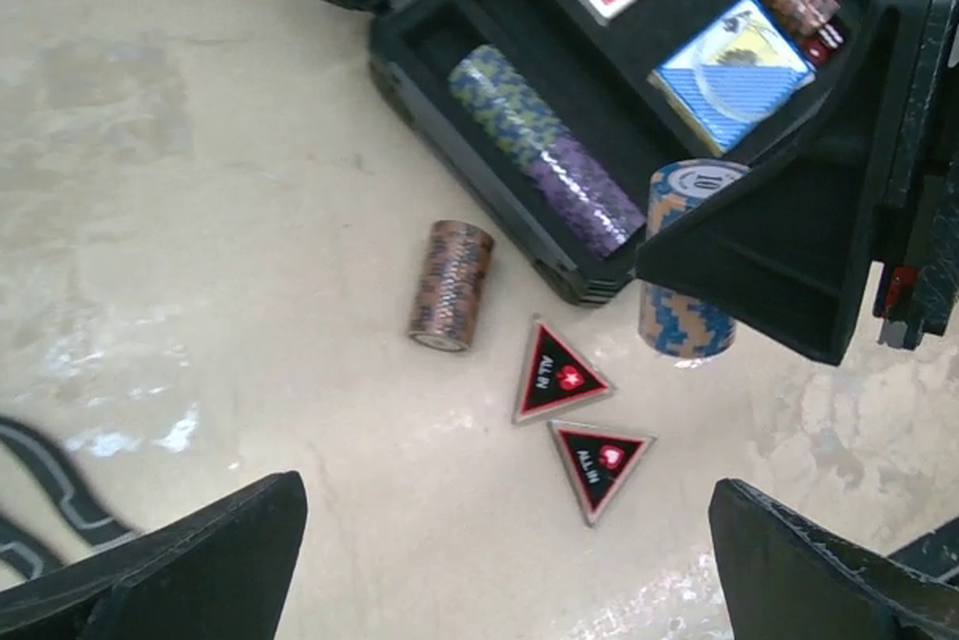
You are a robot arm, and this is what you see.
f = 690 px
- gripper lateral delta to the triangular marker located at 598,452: right: 4.4 cm
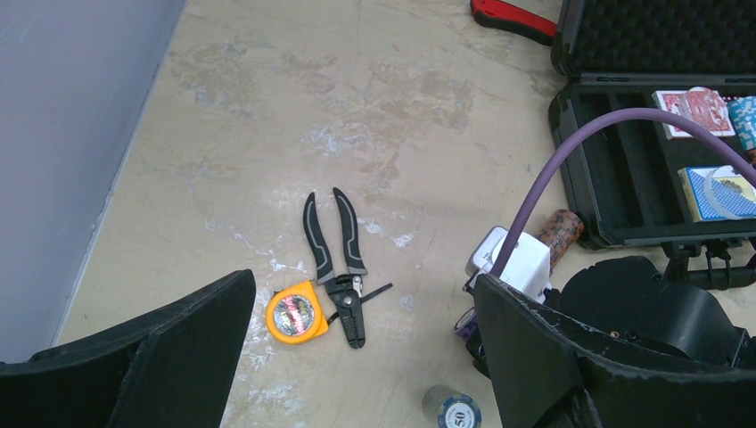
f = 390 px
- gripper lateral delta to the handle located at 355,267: left: 2.3 cm
